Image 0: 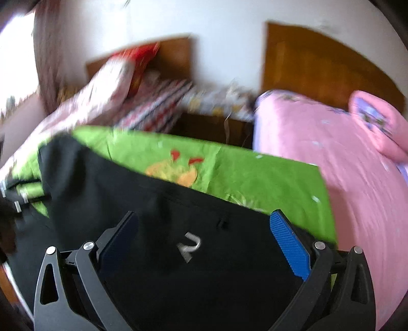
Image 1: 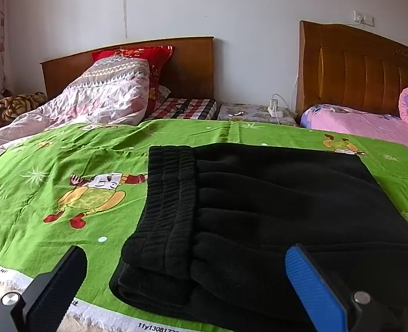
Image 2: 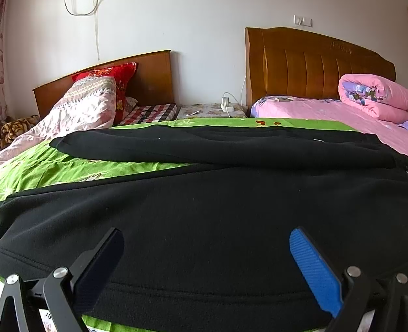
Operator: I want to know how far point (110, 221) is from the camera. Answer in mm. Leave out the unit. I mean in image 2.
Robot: 218
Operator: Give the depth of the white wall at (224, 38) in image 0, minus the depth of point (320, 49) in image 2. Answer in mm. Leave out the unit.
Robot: -343
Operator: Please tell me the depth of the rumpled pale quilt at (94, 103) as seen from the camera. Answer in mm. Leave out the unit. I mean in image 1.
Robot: 1223
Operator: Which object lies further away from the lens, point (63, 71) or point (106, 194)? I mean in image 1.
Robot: point (63, 71)
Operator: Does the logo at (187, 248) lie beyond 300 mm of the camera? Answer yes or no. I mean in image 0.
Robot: No.
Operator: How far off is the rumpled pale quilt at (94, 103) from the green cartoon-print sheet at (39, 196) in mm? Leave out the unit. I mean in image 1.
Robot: 1050
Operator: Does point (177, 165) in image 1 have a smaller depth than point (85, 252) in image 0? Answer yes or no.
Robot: No.
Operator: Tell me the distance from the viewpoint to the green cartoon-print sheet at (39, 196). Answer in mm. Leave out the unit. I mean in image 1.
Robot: 316
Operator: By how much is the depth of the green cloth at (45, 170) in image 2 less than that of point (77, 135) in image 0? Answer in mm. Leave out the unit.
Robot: 65
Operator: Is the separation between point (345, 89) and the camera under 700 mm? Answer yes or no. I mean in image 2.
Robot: No.
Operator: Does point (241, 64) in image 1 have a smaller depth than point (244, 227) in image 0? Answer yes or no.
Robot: No.
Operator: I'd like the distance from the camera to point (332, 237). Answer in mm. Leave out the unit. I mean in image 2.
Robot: 173
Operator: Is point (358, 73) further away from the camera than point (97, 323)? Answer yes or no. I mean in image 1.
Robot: Yes.
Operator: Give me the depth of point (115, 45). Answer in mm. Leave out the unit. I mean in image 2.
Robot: 1375
